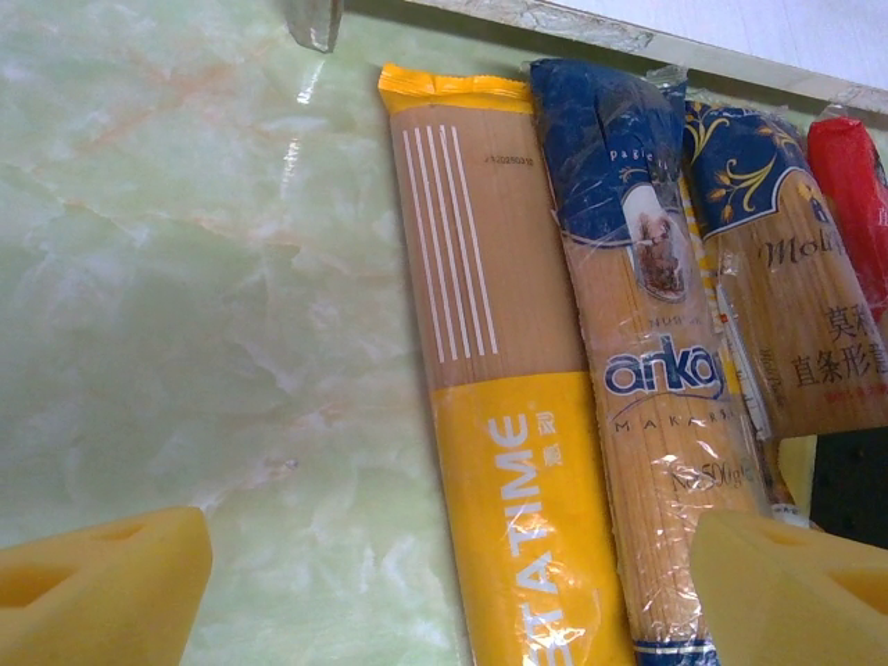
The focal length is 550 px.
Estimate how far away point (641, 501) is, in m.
0.215
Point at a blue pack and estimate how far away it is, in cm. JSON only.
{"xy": [645, 376], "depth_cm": 22.5}
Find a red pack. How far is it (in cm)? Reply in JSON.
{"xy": [852, 181], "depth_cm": 31.7}
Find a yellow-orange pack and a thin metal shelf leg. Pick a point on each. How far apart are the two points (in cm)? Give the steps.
Yellow-orange pack: at (512, 472), depth ≈ 21.5 cm
Thin metal shelf leg: at (317, 21), depth ≈ 24.9 cm
Difference across the image ≈ 21.6 cm
Depth difference = 24.9 − 21.5 = 3.4 cm
Straight-line distance = √(difference across the image² + depth difference²) = √(21.6² + 3.4²) = 21.9 cm
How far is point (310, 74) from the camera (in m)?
0.259
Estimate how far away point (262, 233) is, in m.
0.232
